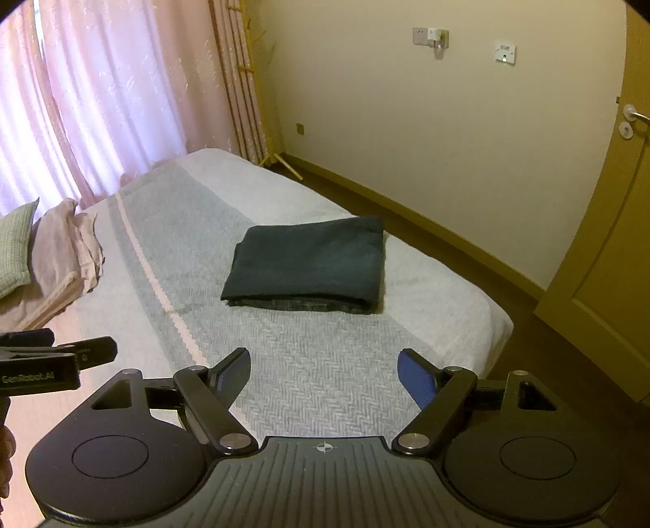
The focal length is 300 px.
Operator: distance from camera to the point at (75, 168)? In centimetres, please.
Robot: 119.8 centimetres
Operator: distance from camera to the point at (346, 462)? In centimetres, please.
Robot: 5.2 centimetres
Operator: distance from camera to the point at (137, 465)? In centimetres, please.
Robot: 4.4 centimetres
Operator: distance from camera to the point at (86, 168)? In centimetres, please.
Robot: 126.1 centimetres
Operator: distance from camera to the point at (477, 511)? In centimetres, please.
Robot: 3.6 centimetres
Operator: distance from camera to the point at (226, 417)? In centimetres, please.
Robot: 6.8 centimetres
